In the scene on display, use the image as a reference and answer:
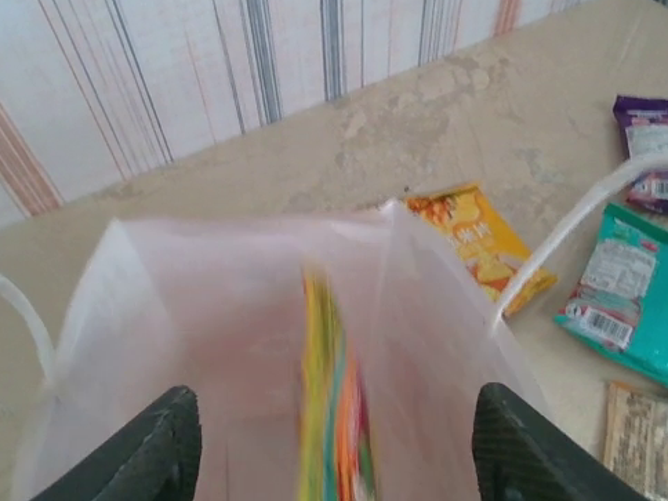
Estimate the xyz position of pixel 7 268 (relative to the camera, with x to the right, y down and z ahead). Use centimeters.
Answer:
(-32.0, 1.8, 52.2)

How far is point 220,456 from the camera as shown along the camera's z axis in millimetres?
417

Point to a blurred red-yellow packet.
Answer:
(331, 449)

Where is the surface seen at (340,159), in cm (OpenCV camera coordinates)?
(0.7, -10.2, 59.6)

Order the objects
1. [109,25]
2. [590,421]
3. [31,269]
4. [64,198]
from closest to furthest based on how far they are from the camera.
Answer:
[590,421] → [109,25] → [31,269] → [64,198]

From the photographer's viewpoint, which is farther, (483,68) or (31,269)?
(483,68)

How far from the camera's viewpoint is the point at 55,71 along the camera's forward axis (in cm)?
46.4

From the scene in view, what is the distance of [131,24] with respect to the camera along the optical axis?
46.8 centimetres

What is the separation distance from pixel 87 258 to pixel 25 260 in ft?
0.21

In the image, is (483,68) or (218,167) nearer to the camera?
(218,167)

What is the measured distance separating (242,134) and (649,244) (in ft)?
1.43

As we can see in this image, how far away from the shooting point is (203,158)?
601 mm

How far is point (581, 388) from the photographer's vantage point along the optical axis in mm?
442

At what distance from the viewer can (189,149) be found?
60.2 centimetres

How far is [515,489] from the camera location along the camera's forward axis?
7.7 centimetres

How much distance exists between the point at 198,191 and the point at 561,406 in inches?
15.81

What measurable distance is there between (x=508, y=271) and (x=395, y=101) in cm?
27.0

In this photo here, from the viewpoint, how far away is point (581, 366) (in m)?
0.45
